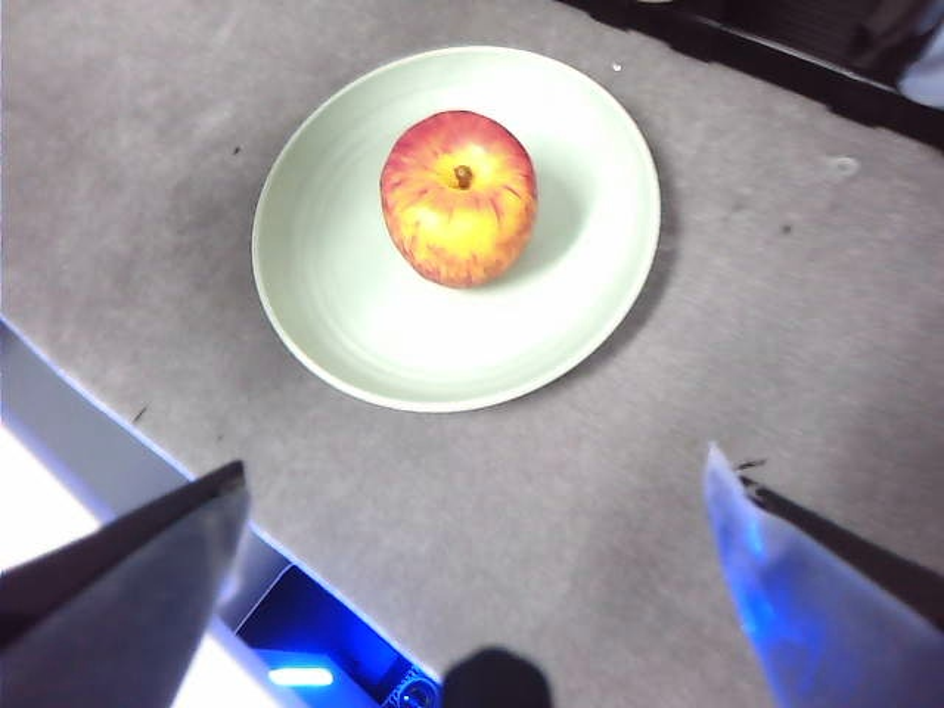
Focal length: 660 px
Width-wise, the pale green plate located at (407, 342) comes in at 19 centimetres.
